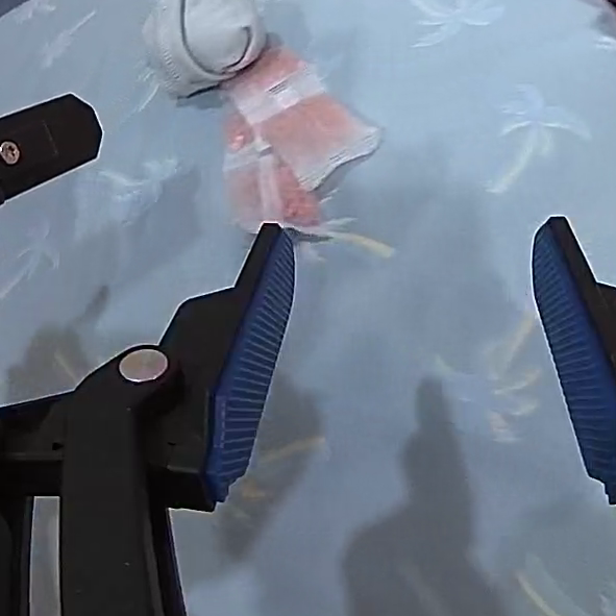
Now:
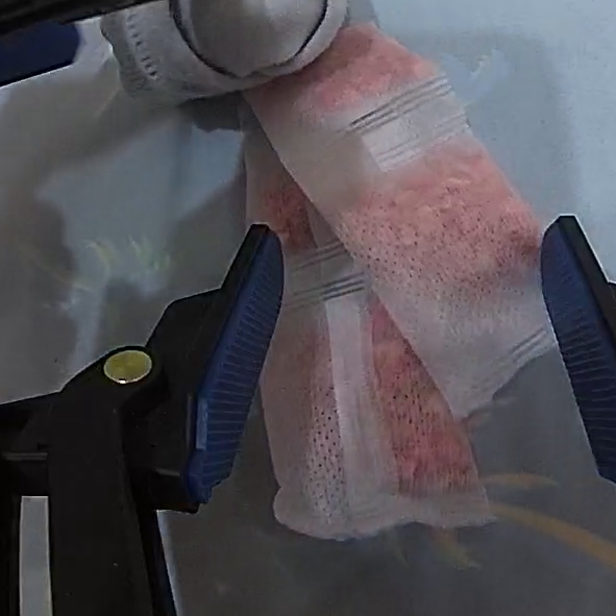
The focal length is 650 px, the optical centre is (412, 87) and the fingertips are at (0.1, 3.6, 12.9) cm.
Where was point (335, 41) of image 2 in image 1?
[261, 53]
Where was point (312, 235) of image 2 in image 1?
[252, 135]
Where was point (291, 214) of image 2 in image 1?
[242, 132]
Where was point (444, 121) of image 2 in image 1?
[310, 86]
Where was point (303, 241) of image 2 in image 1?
[248, 143]
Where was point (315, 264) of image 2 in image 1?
[253, 146]
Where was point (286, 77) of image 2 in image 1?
[239, 71]
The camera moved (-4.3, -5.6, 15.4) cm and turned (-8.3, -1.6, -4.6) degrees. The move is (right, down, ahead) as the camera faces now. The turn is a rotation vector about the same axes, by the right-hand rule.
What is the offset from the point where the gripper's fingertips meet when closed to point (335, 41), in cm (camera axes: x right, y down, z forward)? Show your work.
Same point in image 1: (261, 53)
Lens distortion: small
Corrected for the turn = (261, 53) rotated by (8.3, 1.6, 4.6) degrees = (284, -54)
Parallax in y = -54 - 41 = -95 px
Pixels from centre = -54 - 87 = -141 px
Depth = (focal length * move down - pixels from centre * move ahead) / parallax = (650 * (-5.6) - (-141) * 15.4) / (-95) = (-3640 - (-2171.4)) / (-95) = -1468.6 / (-95) = 15.5 cm
Right of the camera = (x - centre x) * depth / focal length = (335 - 412) * 15.5 / 650 = -1.8 cm
Down from the camera = (y - centre y) * depth / focal length = (41 - 87) * 15.5 / 650 = -1.1 cm
Offset = (right, down, depth) - fingertips = (-1.8, -1.1, 15.5) - (0.1, 3.6, 12.9) = (-1.9, -4.7, 2.6) cm
Between the fingers? no
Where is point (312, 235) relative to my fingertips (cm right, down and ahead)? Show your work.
Same point in image 1: (252, 135)
Lens distortion: small
Corrected for the turn = (252, 135) rotated by (8.3, 1.6, 4.6) degrees = (271, 29)
Parallax in y = 29 - 235 = -206 px
Pixels from centre = 29 - 87 = -58 px
Depth = (focal length * move down - pixels from centre * move ahead) / parallax = (650 * (-5.6) - (-58) * 15.4) / (-206) = (-3640 - (-893.2)) / (-206) = -2746.8 / (-206) = 13.3 cm
Right of the camera = (x - centre x) * depth / focal length = (312 - 412) * 13.3 / 650 = -2.0 cm
Down from the camera = (y - centre y) * depth / focal length = (235 - 87) * 13.3 / 650 = 3.0 cm
Offset = (right, down, depth) - fingertips = (-2.0, 3.0, 13.3) - (0.1, 3.6, 12.9) = (-2.1, -0.6, 0.4) cm
Between the fingers? maybe
